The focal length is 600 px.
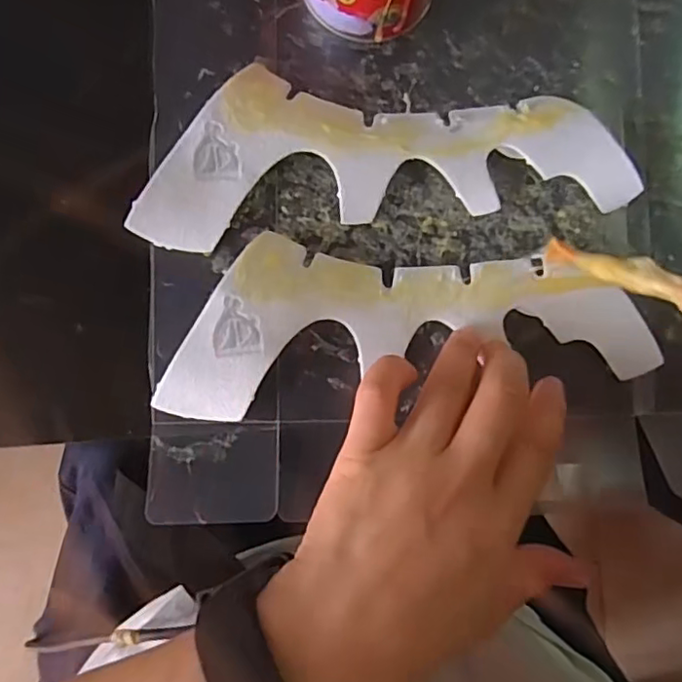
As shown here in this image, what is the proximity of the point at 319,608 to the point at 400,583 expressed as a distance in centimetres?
2.8

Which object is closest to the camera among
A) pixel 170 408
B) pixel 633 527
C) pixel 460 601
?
pixel 460 601

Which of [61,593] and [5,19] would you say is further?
[61,593]

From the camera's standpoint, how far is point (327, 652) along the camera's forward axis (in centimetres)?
19.5

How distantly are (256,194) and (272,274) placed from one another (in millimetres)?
42

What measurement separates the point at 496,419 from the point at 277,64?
0.189m

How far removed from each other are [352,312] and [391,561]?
10.8 centimetres

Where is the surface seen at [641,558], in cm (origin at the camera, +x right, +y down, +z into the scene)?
(50.6, 36.7, 101.0)

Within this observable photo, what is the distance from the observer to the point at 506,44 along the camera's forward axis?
0.938ft

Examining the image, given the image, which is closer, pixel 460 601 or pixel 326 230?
pixel 460 601

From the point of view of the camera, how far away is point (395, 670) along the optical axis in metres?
0.200

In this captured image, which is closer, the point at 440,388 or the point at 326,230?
the point at 440,388

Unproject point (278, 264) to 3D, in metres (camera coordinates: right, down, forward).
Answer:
(-0.027, -0.033, 0.261)

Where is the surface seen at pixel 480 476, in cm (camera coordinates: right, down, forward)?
(5.0, 4.9, 21.5)

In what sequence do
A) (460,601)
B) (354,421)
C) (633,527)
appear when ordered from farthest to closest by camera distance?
(633,527), (354,421), (460,601)

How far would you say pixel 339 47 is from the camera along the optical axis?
28.3 cm

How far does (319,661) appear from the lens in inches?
7.65

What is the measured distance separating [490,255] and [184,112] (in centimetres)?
15.5

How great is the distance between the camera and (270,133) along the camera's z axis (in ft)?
0.871

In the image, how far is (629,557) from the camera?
3.291ft

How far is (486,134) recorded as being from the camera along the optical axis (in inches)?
10.86

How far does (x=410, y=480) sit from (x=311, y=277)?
3.92 inches

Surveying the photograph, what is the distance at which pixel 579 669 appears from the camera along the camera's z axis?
0.350m
